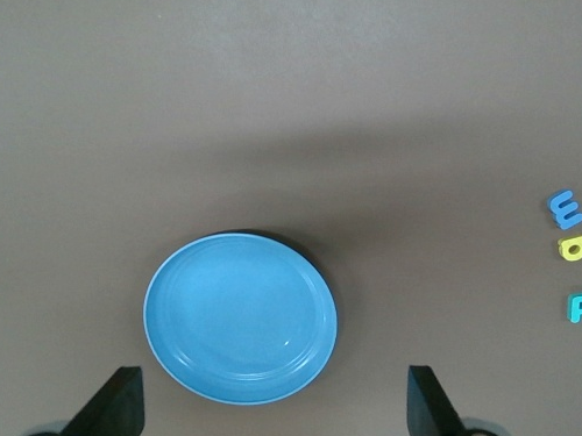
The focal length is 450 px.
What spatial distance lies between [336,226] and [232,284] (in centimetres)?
12.5

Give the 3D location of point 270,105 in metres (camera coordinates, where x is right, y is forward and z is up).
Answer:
(-0.019, 0.419, 0.105)

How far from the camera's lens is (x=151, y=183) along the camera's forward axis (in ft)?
1.471

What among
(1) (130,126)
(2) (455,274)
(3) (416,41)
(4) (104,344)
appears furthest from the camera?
(4) (104,344)

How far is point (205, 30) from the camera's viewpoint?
1.316 ft

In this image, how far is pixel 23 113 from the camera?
0.433 metres

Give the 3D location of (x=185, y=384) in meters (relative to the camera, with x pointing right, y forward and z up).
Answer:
(-0.112, 0.488, -0.178)

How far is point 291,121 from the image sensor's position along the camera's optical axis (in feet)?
1.386

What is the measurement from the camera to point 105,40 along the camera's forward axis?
0.408 meters

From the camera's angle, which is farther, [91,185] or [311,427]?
[311,427]

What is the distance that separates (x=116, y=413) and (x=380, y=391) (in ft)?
1.414

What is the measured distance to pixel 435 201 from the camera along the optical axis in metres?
0.439

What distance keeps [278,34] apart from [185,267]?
245 mm

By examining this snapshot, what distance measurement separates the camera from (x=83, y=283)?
19.16 inches

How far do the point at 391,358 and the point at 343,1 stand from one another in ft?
1.206

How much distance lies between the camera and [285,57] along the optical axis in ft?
1.328

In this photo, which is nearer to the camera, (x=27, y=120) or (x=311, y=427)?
(x=27, y=120)

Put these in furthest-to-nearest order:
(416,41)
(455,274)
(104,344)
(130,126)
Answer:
(104,344) > (455,274) > (130,126) > (416,41)

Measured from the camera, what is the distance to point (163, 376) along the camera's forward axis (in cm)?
51.8

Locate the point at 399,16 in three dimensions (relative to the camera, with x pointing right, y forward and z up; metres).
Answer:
(0.096, 0.389, 0.178)

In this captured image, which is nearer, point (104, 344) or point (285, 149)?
point (285, 149)

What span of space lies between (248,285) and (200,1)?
27.5 cm

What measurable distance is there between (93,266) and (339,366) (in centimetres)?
28.6
